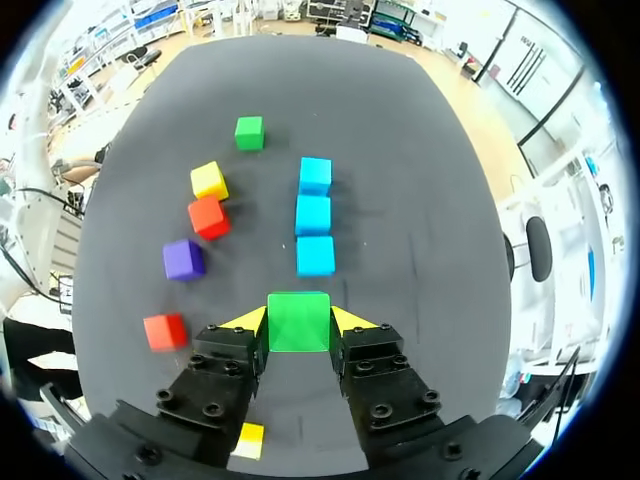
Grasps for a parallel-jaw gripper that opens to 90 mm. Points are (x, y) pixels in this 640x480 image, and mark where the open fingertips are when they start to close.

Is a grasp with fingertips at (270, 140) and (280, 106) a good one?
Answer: No

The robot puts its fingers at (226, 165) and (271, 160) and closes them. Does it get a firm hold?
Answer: No

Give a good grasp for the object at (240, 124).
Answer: [[231, 139], [272, 137]]

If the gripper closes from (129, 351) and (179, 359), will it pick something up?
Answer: No

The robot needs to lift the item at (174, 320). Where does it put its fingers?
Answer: [[144, 329], [202, 330]]

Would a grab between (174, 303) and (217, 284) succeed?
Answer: No

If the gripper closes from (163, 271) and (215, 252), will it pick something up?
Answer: Yes

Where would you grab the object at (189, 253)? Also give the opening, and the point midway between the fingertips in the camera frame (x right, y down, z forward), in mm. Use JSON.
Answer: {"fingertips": [[181, 238], [196, 290]], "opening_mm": 56, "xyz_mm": [-116, 30, 183]}

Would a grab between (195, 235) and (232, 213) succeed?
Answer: Yes

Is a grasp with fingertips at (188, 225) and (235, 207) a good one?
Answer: Yes

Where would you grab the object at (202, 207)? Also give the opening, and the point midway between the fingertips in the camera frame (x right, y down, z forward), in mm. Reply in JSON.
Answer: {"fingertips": [[191, 231], [236, 210]], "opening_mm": 53, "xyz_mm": [-94, -12, 199]}

